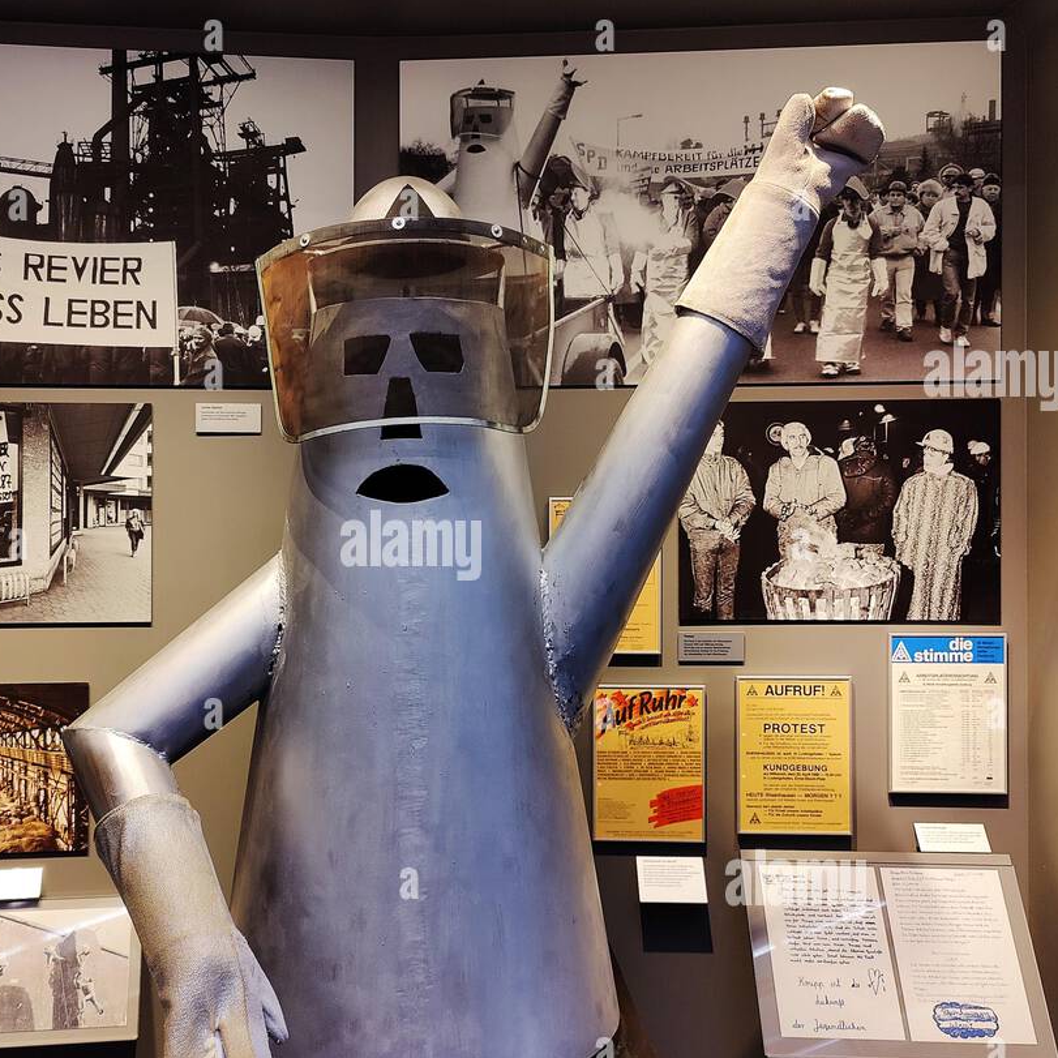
Operator: Tell me whether the silver welding glove at column 192, row 955 is closer to the camera than the metal helmet at column 408, row 320. (yes/no)
Robot: yes
Operator: What distance separates the metal helmet at column 408, row 320 from the black and white photograph at column 694, row 168?
Robot: 2.5 ft
Operator: the depth at the framed document at column 895, row 958?
Robot: 6.2 ft
Operator: please estimate depth for the black and white photograph at column 694, row 168
Robot: 6.7 ft
Operator: How far away does the spot at column 954, row 249 sit from the point where this was shot?
Robot: 6.7 ft
Operator: Could you work out the distance between the silver welding glove at column 192, row 955 and the framed document at column 895, row 958?
Robot: 3.7 ft
